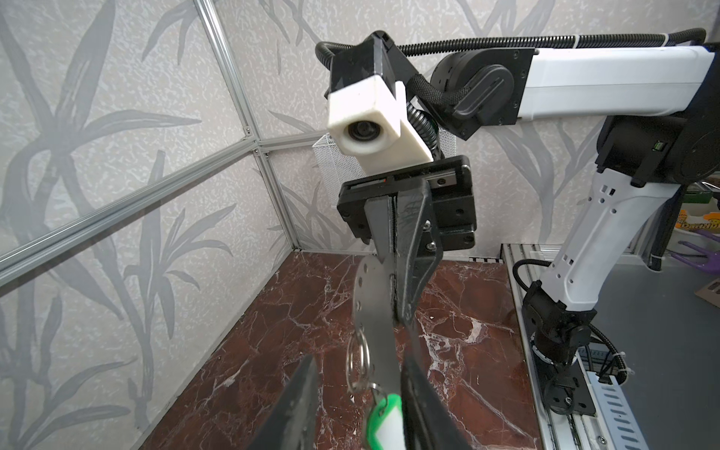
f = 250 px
Question: Which is the far one, the point at (132, 54) or the point at (608, 119)?
Answer: point at (132, 54)

Question: Find out if the point at (309, 380) is farther than 36 millimetres from the camera
Answer yes or no.
Answer: yes

Question: What distance separates the point at (447, 369) from the point at (656, 180) in mm? Just the number.
Answer: 414

Question: In terms of depth, which comes first from the camera: the point at (447, 369) or the point at (656, 180)?
Answer: point at (656, 180)

Question: Of the point at (331, 131) and the point at (638, 125), which is a longer way from the camera?
Answer: point at (638, 125)

Question: The point at (608, 119) and the point at (331, 131): distance in mm? Just the number.
Answer: 376

